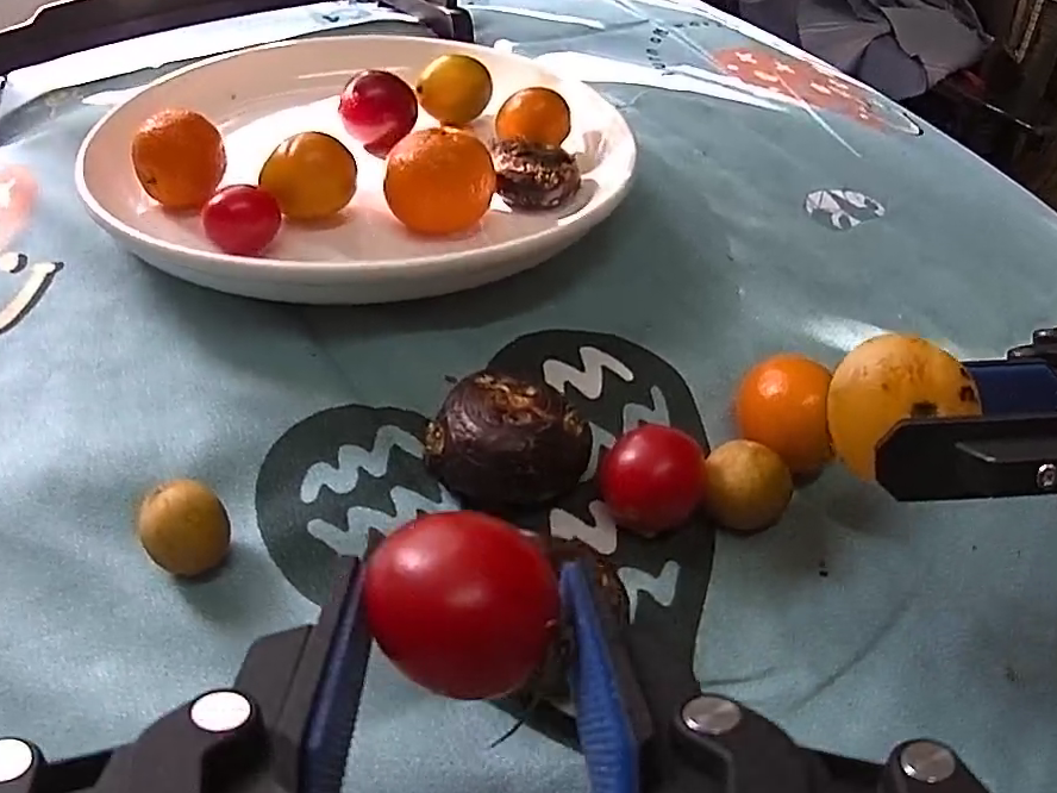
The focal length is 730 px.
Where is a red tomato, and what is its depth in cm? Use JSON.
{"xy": [460, 592], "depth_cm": 10.4}
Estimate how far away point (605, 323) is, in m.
0.27
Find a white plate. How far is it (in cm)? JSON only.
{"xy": [274, 92], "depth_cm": 39.0}
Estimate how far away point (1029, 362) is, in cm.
15.2
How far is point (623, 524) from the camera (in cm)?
20.5
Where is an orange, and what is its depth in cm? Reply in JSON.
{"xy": [439, 179], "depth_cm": 27.5}
